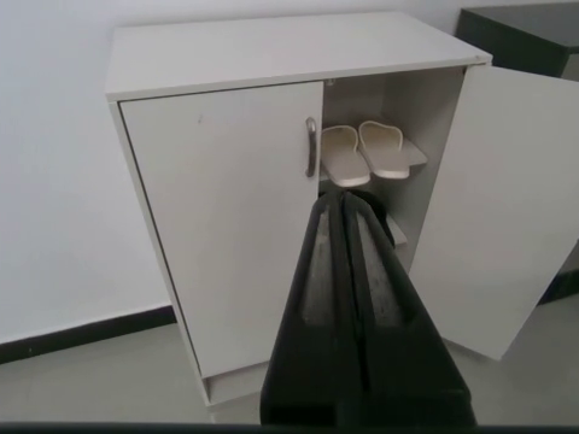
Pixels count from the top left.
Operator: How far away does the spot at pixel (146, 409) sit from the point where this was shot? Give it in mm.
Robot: 883 millimeters
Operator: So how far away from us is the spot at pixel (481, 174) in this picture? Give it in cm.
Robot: 60.0 centimeters
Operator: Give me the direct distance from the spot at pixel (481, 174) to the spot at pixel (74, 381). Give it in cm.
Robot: 97.4 centimeters
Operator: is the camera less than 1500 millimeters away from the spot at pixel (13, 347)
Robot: yes
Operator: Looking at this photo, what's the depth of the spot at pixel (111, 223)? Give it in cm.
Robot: 81.2 centimeters
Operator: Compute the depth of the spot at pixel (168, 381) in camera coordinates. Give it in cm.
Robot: 92.8 centimeters
